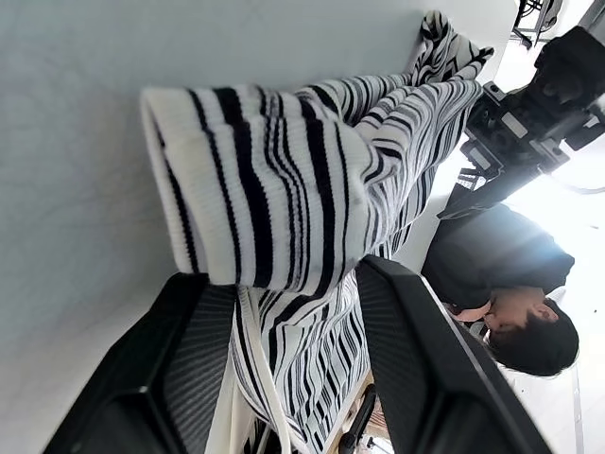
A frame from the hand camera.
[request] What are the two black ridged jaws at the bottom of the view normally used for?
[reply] They are normally used for gripping and holding objects.
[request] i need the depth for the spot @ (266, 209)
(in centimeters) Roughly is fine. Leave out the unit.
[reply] 7
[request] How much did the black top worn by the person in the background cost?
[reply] The photo doesn't show what the top cost, so I can't tell.
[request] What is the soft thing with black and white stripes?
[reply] A piece of striped fabric
